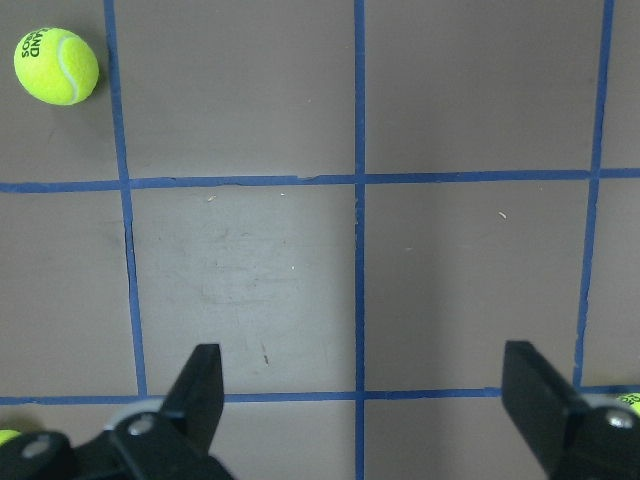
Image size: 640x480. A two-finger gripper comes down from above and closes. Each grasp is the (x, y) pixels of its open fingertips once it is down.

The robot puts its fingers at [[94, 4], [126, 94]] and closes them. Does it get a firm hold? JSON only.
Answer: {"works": false, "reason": "misses"}

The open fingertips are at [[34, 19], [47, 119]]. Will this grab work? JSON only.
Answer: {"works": true}

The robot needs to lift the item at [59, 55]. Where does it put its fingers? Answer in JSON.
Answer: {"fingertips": [[50, 114], [70, 19]]}

